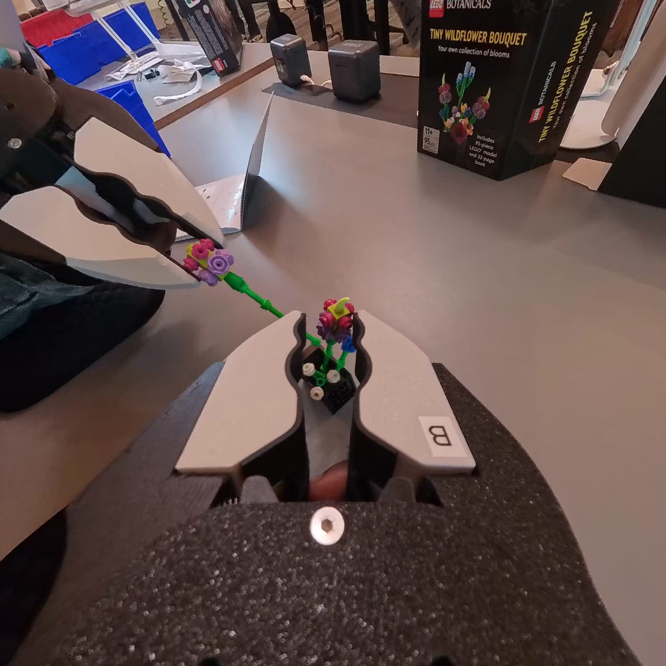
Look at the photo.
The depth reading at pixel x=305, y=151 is 39.9 cm.
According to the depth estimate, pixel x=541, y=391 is 17.1 cm from the camera.
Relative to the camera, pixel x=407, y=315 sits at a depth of 22.0 cm.
